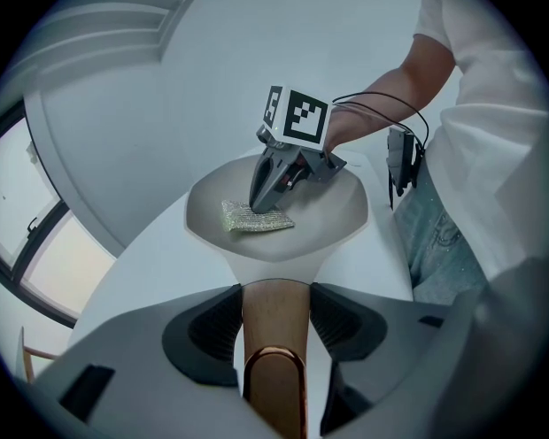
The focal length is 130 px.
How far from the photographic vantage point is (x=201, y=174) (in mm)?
1180

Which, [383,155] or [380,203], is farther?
[383,155]

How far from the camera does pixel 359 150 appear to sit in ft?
2.011

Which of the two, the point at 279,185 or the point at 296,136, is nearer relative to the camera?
the point at 296,136

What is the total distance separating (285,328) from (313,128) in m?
0.192

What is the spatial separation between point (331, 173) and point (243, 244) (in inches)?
7.72

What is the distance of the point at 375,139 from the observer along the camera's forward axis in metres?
0.541

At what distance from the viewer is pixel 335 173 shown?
0.219 meters

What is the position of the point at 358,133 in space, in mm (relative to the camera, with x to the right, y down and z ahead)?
(140, -145, 181)

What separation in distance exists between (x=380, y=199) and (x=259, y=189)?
34.2 cm

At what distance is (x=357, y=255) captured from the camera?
8.33 inches

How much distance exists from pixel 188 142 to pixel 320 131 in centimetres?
128.5

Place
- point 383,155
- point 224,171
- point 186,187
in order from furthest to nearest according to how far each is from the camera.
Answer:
1. point 186,187
2. point 383,155
3. point 224,171

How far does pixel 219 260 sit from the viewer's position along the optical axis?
22.6 cm

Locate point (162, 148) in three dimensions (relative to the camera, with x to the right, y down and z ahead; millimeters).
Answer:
(-951, -609, 859)

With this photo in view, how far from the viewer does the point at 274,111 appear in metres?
0.125

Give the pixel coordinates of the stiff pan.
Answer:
(339,227)

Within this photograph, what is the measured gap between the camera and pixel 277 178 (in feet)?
0.611
